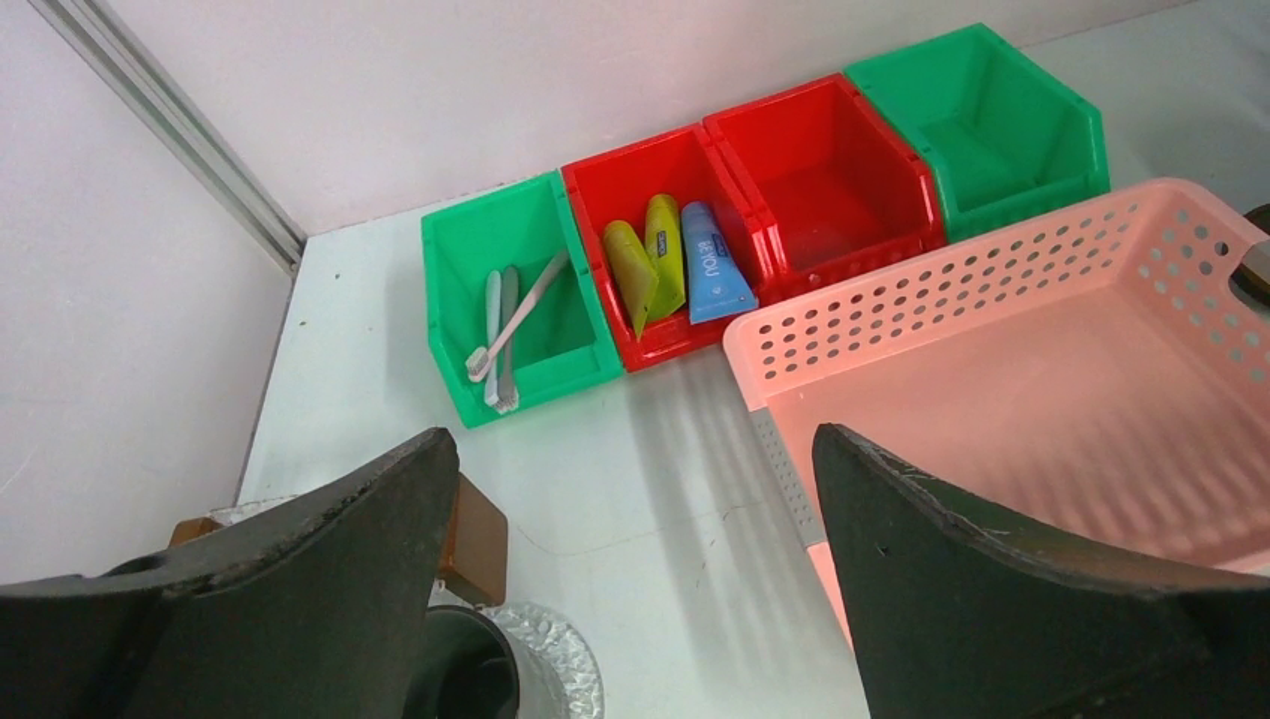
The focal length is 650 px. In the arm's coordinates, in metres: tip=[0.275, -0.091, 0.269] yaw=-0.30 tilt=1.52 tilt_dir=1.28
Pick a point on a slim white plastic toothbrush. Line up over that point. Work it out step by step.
Slim white plastic toothbrush: at (482, 358)
Where the gripper would land: (740, 678)
Error right in the image ≈ -0.154 m
Error up in the image ≈ 0.198 m
Image right, in the arm's axes = (cos(yaw), sin(yaw)) = (cos(-0.30), sin(-0.30)) = (0.955, -0.296)
Image up, in the arm's axes = (-sin(yaw), cos(yaw)) = (0.296, 0.955)
Move = error right × image right + error up × image up = -0.154 × (0.955, -0.296) + 0.198 × (0.296, 0.955) = (-0.088, 0.235) m
Goal = tip + move = (0.275, -0.091) + (-0.088, 0.235) = (0.187, 0.144) m
Length of the move = √((-0.088)² + 0.235²) = 0.251 m
Lined up to begin with (within 0.02 m)? 0.251 ≥ 0.02, so no
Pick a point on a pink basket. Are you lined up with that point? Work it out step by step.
Pink basket: at (1043, 358)
Where the gripper would land: (740, 678)
Error right in the image ≈ 0.218 m
Error up in the image ≈ 0.183 m
Image right, in the arm's axes = (cos(yaw), sin(yaw)) = (cos(-0.30), sin(-0.30)) = (0.955, -0.296)
Image up, in the arm's axes = (-sin(yaw), cos(yaw)) = (0.296, 0.955)
Move = error right × image right + error up × image up = 0.218 × (0.955, -0.296) + 0.183 × (0.296, 0.955) = (0.262, 0.110) m
Goal = tip + move = (0.275, -0.091) + (0.262, 0.110) = (0.537, 0.019) m
Length of the move = √(0.262² + 0.110²) = 0.284 m
Lined up (within 0.02 m)? 0.284 ≥ 0.02, so no
